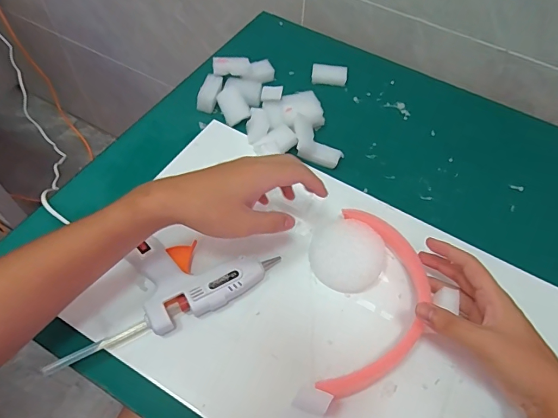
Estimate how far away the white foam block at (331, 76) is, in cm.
61.7
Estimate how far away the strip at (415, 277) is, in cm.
40.9
